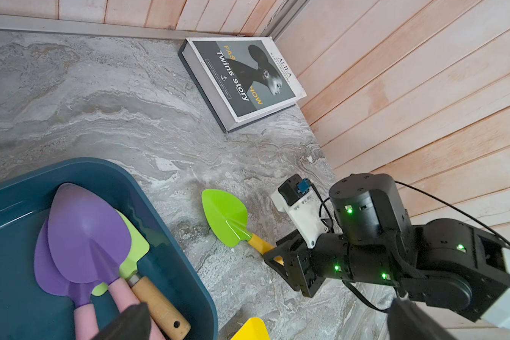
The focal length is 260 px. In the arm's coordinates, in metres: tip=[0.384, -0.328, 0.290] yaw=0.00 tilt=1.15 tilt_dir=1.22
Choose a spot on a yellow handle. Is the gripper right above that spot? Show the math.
Yellow handle: pixel (166, 315)
Spot straight below the gripper: (117, 330)
Error right in the picture ≈ 0.041 m
Error up in the picture ≈ 0.014 m
Picture right, in the arm's axes = (cos(yaw), sin(yaw)) = (cos(0.00), sin(0.00)) = (1.000, 0.000)
Picture up, in the arm's axes = (-sin(yaw), cos(yaw)) = (0.000, 1.000)
Move = error right × picture right + error up × picture up = 0.041 × (1.000, 0.000) + 0.014 × (0.000, 1.000) = (0.041, 0.014) m
New position = tip + move = (0.384, -0.328) + (0.041, 0.014) = (0.425, -0.314) m
Length of the move = √(0.041² + 0.014²) = 0.043 m
Lined up (within 0.02 m)? 0.043 ≥ 0.02, so no
